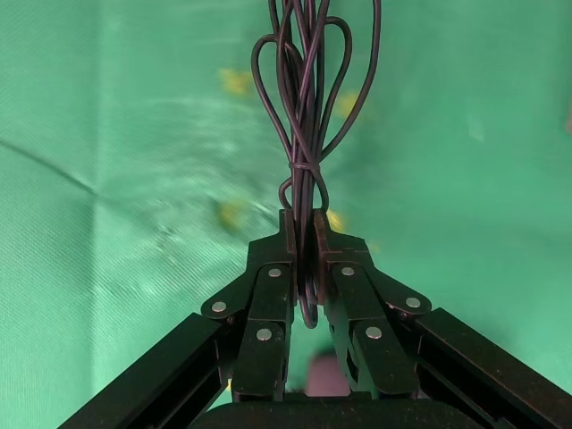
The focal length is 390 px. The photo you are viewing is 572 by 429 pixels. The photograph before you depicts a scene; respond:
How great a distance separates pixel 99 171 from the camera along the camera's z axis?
0.160 metres

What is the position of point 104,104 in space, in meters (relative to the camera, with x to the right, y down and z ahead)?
(-0.073, -0.044, 0.155)

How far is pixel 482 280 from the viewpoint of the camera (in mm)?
220

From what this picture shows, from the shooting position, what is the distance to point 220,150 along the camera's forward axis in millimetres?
170

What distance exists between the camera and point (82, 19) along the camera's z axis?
0.147 m

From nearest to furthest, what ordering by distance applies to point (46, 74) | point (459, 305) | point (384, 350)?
point (384, 350)
point (46, 74)
point (459, 305)

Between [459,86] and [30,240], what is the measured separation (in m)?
0.207

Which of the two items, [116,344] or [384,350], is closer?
[384,350]

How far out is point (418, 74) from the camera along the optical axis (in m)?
0.185

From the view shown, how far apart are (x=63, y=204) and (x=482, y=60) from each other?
20.3 cm

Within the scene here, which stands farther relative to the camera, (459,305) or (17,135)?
(459,305)

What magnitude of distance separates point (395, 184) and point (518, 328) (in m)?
0.127

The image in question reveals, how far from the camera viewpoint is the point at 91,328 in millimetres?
174

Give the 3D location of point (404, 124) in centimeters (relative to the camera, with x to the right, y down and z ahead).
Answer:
(5.7, -4.3, 18.9)

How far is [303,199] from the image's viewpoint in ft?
0.465

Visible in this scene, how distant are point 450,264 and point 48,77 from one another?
209mm

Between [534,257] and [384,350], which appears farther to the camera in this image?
[534,257]

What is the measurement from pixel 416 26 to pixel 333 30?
0.134 feet

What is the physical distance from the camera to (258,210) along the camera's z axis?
18.0cm

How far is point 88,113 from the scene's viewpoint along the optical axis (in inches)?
6.08

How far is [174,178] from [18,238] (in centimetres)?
6.9

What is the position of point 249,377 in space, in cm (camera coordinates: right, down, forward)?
(-0.7, 3.2, 7.7)

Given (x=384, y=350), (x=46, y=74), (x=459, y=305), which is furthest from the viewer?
(x=459, y=305)
